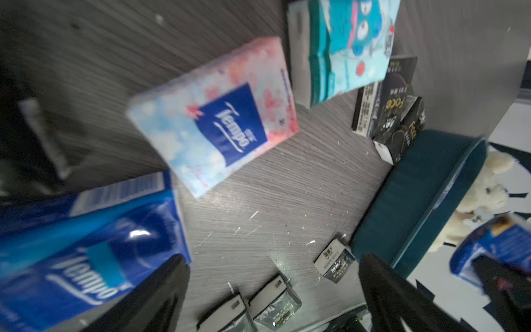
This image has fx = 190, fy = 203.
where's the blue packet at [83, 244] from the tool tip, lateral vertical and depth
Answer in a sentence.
Go 7.8 cm to the left, 2.3 cm up and 0.8 cm back.
